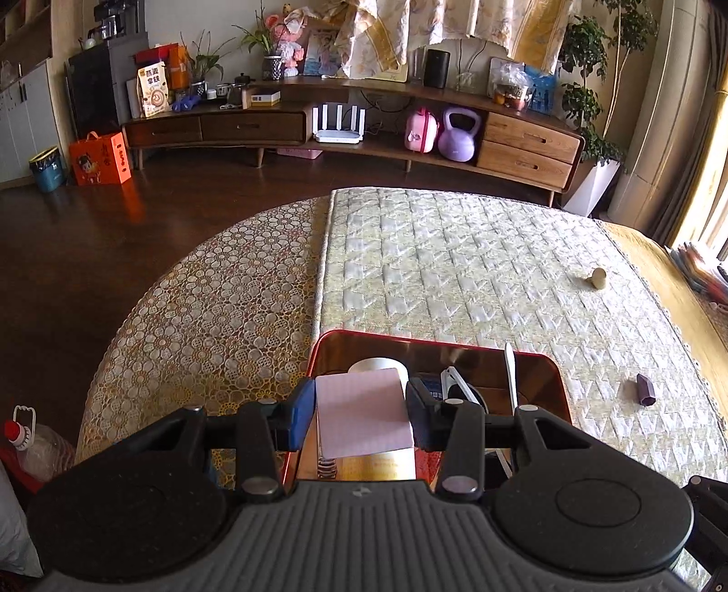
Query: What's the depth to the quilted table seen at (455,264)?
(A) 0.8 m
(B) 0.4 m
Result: B
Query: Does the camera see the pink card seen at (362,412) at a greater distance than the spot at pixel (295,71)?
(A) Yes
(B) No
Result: B
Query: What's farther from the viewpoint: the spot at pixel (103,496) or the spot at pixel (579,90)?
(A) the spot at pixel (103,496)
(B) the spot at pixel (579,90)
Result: B
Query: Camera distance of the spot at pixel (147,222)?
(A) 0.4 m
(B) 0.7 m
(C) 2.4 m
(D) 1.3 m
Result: D
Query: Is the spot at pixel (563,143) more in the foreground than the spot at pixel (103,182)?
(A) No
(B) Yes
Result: B
